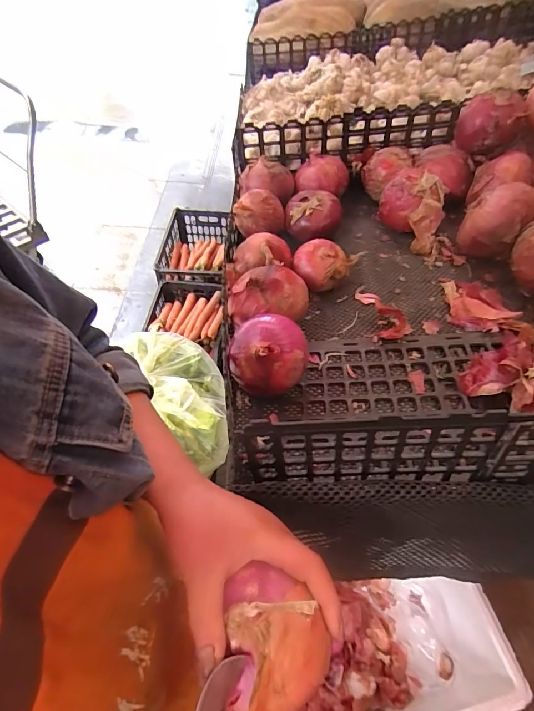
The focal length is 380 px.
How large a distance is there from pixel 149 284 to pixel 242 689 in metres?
2.125

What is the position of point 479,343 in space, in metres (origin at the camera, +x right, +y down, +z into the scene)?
(0.269, -0.015, 0.479)

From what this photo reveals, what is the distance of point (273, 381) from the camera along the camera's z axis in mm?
414

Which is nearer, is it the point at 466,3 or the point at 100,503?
the point at 100,503

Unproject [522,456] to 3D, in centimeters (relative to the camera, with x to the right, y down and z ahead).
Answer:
(21.5, 8.6, 32.0)

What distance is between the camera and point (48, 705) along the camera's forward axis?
0.622ft

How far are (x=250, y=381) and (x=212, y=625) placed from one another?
0.783 ft

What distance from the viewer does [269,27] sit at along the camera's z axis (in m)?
1.135

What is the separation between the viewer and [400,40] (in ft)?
3.556

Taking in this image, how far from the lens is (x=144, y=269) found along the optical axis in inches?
89.82

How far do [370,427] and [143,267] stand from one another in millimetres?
2240

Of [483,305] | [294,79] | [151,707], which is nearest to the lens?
[151,707]

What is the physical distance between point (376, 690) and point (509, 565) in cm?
70.3

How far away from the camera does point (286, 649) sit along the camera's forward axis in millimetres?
221

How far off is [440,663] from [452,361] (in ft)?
2.686

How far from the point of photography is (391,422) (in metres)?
0.293

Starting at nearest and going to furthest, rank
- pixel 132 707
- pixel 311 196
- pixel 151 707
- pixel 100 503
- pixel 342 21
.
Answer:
pixel 100 503
pixel 132 707
pixel 151 707
pixel 311 196
pixel 342 21

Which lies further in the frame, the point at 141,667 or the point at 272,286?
the point at 272,286

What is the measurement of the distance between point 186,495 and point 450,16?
147.2 cm

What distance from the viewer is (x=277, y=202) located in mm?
615

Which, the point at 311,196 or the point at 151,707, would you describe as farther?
the point at 311,196

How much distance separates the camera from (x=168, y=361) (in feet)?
3.466

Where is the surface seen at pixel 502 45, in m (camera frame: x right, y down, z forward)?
(0.669, -0.882, 1.077)
